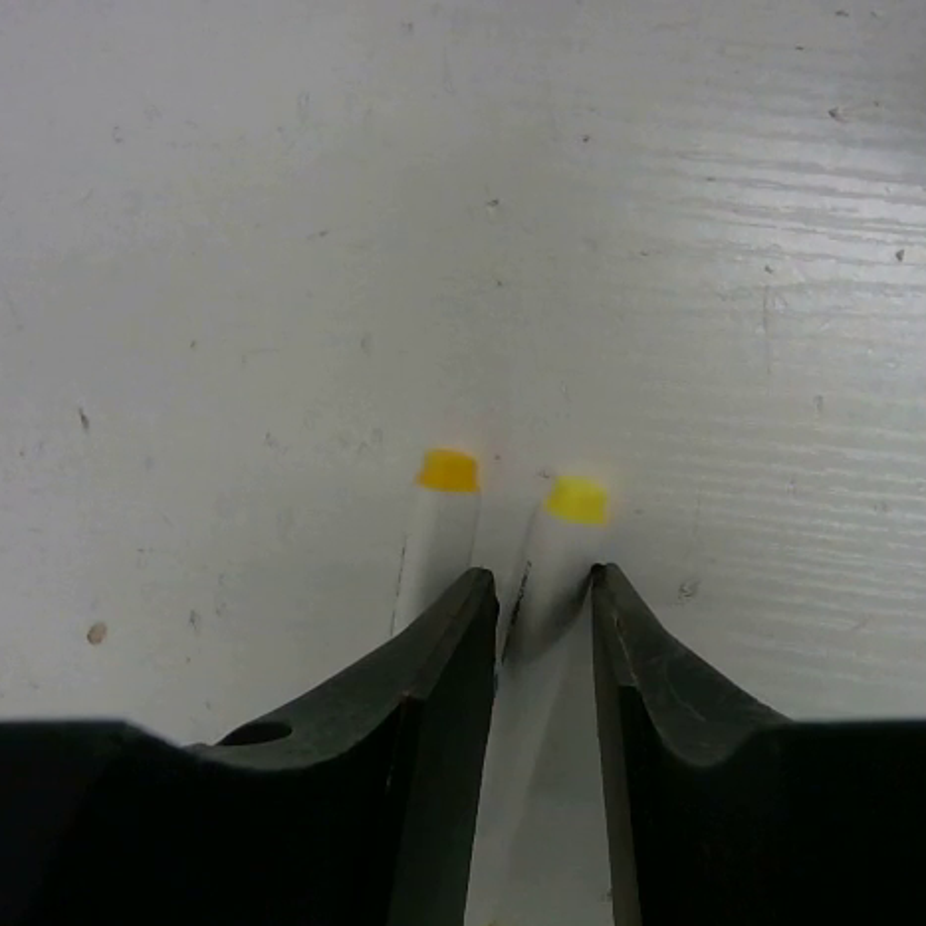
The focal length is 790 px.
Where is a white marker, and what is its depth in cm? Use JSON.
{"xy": [445, 506], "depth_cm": 15.2}
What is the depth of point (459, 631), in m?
0.11
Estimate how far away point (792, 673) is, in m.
0.14
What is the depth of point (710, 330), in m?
0.14
